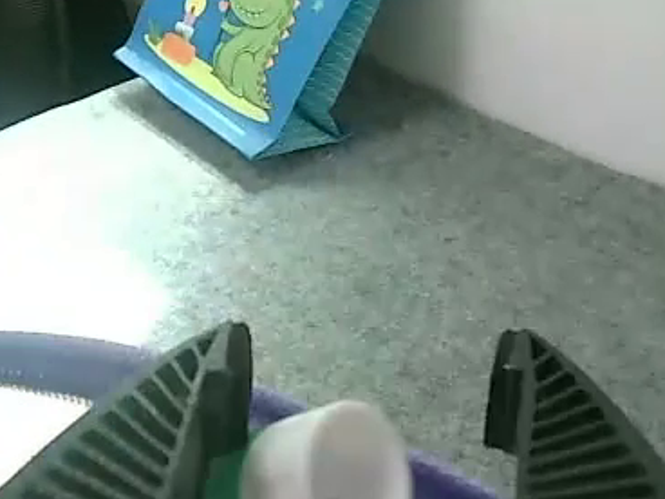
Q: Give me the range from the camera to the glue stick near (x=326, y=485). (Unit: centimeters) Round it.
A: 12 cm
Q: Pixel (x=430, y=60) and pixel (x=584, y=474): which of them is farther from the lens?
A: pixel (x=430, y=60)
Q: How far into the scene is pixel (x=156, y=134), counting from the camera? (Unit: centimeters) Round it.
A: 58 cm
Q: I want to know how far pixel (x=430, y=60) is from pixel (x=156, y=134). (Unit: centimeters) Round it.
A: 21 cm
